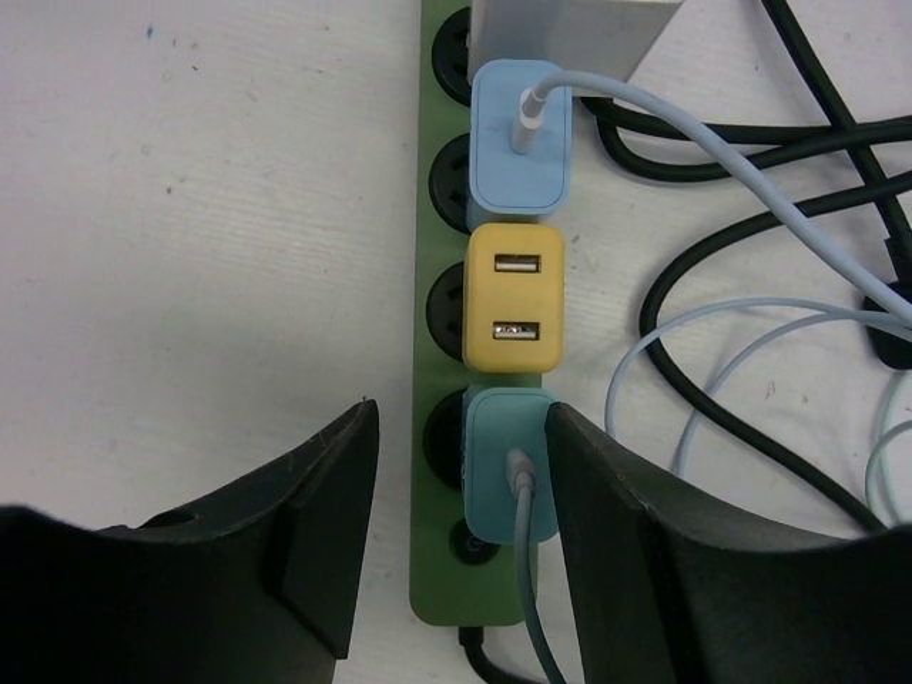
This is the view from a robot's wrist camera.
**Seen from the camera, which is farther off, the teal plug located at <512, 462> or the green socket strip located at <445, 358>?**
The green socket strip

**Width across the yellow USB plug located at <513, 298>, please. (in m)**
0.026 meters

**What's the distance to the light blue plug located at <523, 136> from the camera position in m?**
0.138 meters

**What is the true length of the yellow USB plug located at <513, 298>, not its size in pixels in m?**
0.039 meters

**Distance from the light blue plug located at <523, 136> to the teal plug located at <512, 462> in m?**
0.081 meters

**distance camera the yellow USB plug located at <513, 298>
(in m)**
0.145 meters

